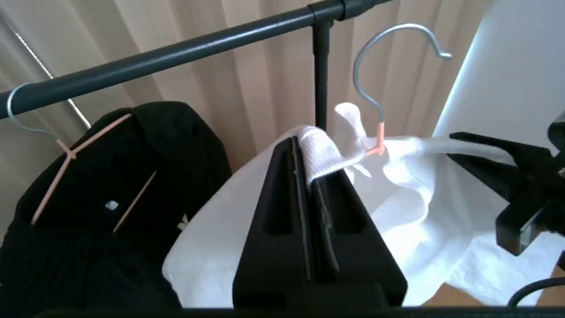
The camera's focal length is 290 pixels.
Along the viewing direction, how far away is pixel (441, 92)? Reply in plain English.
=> Somewhere near 43.8 inches.
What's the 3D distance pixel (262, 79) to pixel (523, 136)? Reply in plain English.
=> It comes to 33.5 inches.
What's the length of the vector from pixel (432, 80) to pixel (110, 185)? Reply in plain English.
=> Just about 41.6 inches.
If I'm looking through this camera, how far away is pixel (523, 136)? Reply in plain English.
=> It's about 36.3 inches away.
